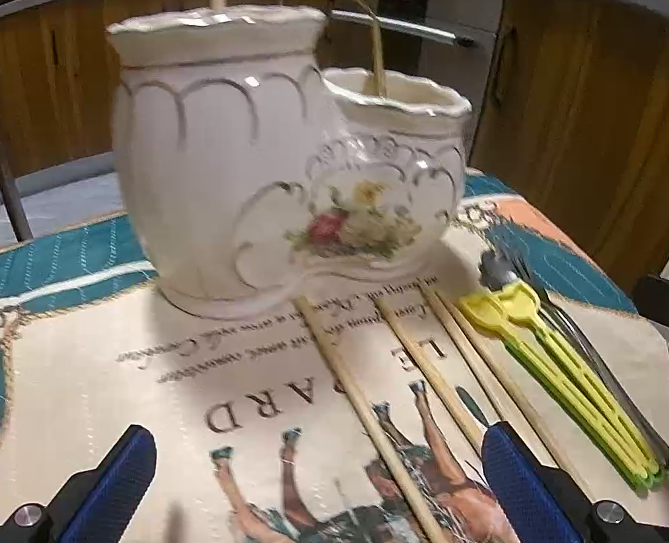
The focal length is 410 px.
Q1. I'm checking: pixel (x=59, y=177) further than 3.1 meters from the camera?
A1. Nope.

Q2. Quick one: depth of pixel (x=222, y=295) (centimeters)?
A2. The depth of pixel (x=222, y=295) is 17.5 centimeters.

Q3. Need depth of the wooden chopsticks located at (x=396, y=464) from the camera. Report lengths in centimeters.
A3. The depth of the wooden chopsticks located at (x=396, y=464) is 13.3 centimeters.

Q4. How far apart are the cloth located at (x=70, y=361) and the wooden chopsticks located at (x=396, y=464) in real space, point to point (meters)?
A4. The cloth located at (x=70, y=361) and the wooden chopsticks located at (x=396, y=464) sit about 0.147 meters from each other.

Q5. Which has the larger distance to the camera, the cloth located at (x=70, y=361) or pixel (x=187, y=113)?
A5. As for the cloth located at (x=70, y=361) and pixel (x=187, y=113), the farther away is the cloth located at (x=70, y=361).

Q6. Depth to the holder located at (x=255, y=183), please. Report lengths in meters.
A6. Relative to the camera, the holder located at (x=255, y=183) sits at a depth of 0.138 meters.

